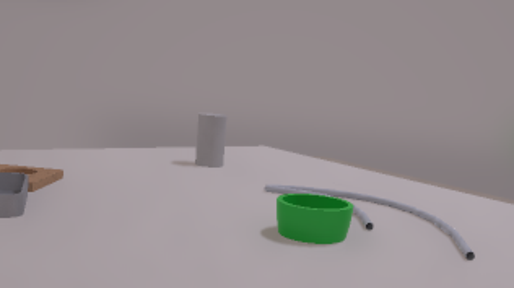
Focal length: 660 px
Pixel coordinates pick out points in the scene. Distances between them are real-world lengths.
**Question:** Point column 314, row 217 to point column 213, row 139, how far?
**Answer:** ~308 millimeters

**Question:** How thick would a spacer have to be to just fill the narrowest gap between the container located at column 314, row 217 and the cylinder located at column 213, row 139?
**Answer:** ~254 millimeters

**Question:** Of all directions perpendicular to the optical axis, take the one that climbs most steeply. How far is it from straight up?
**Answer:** ~7°

